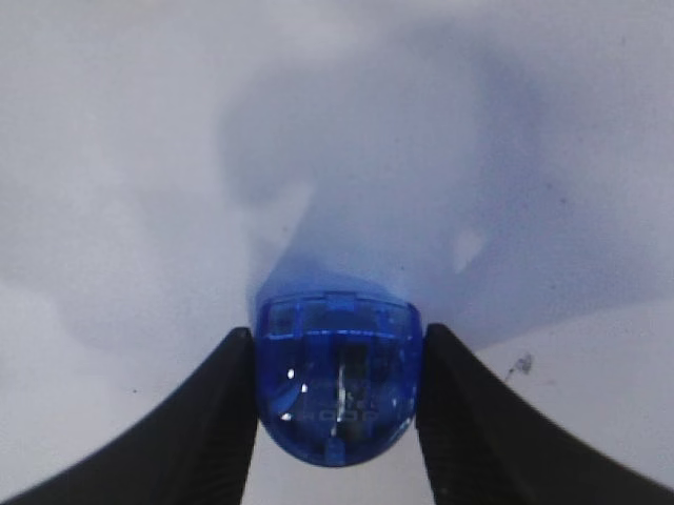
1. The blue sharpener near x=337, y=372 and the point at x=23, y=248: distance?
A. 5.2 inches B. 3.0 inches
B
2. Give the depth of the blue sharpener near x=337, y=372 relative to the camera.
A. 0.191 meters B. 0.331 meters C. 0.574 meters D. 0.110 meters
D
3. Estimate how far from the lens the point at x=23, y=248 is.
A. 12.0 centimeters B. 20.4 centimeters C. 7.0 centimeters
A
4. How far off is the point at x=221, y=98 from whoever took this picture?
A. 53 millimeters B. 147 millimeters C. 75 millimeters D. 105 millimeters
D
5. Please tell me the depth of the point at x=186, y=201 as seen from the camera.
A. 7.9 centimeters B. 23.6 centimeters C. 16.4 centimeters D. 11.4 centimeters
D
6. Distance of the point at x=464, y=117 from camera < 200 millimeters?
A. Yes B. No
A
